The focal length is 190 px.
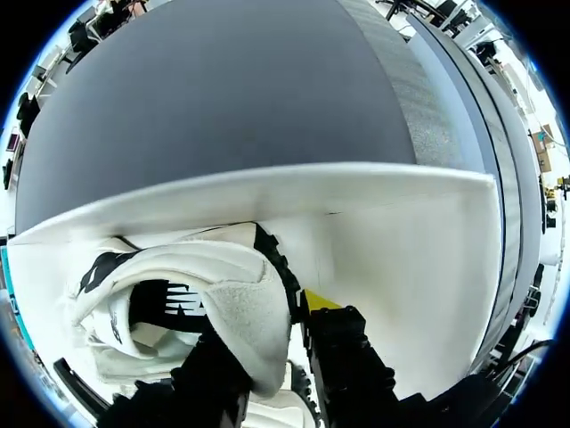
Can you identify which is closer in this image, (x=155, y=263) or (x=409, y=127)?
(x=155, y=263)

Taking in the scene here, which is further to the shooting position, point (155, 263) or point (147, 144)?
point (147, 144)

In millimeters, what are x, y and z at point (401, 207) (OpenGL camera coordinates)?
(121, 12, -166)

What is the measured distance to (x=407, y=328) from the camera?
6.42 inches

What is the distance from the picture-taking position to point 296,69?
0.166 metres

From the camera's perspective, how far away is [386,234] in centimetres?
16.3

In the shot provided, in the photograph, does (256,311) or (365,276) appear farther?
(365,276)

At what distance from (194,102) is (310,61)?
5.67 inches

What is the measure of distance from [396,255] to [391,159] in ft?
0.327

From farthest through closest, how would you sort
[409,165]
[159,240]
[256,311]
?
[409,165] → [159,240] → [256,311]

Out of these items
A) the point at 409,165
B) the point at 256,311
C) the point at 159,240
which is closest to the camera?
the point at 256,311

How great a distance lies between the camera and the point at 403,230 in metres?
0.165

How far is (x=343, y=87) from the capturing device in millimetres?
168

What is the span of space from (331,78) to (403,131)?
10.3 centimetres

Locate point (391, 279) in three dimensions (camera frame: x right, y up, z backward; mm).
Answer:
(110, -62, -162)

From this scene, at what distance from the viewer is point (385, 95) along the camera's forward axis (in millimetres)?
171

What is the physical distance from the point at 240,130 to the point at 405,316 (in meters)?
0.267

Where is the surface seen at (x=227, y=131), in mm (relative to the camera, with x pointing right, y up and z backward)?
(-53, 82, -159)

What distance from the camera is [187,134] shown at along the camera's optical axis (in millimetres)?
157

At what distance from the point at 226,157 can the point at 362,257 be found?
0.154 meters

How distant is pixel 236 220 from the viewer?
0.457 ft

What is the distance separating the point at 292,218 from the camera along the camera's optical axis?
0.158m

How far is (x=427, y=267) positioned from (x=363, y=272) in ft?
0.310
